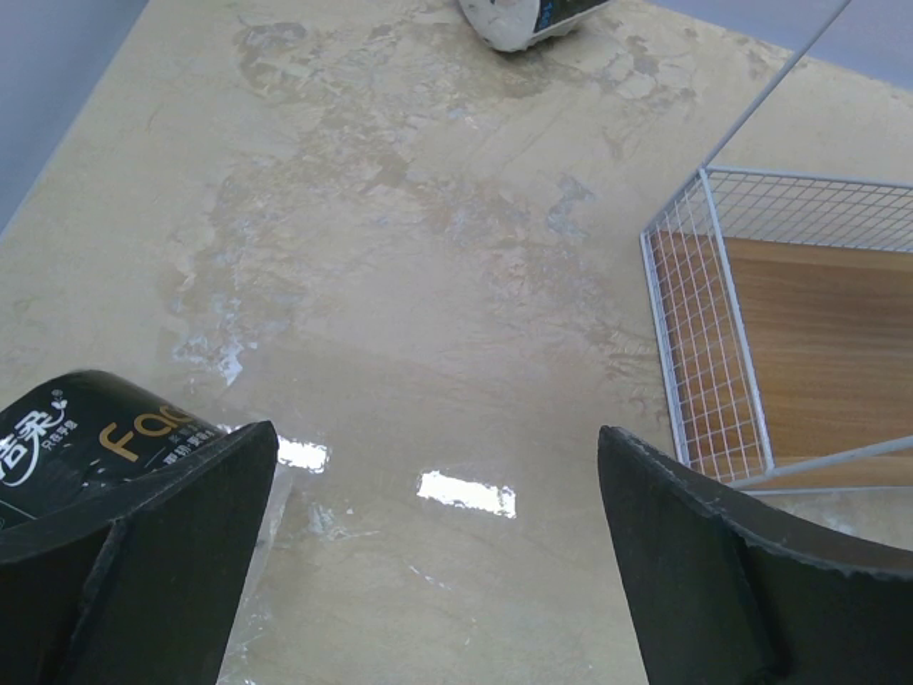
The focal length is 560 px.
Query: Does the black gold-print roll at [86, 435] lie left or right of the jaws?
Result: Left, I think.
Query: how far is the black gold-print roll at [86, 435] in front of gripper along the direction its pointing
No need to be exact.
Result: Roughly 4 centimeters.
